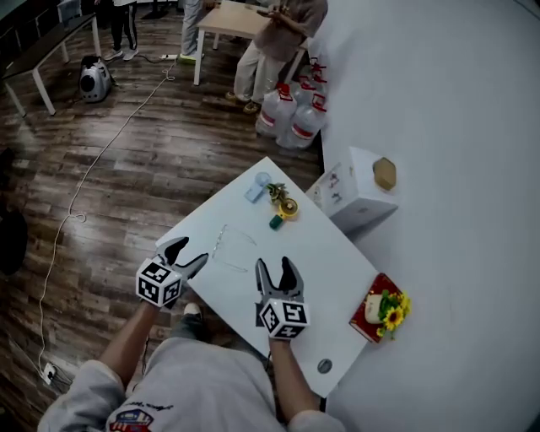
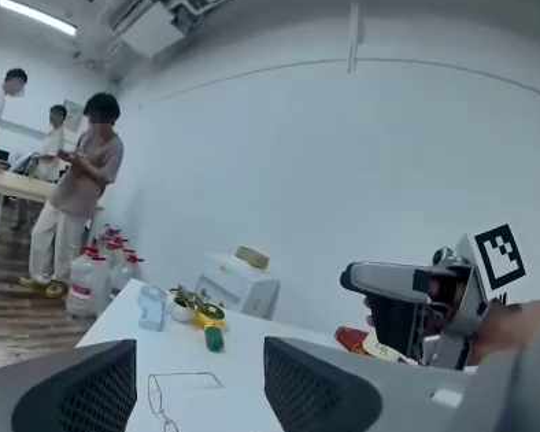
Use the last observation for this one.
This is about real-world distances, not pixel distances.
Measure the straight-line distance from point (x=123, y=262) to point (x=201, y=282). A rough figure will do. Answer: ~851 millimetres
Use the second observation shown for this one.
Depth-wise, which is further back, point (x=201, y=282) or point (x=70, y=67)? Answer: point (x=70, y=67)
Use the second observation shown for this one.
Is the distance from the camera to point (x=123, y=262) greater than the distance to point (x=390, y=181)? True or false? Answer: true
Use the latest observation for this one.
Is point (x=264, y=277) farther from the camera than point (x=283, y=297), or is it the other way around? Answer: point (x=283, y=297)
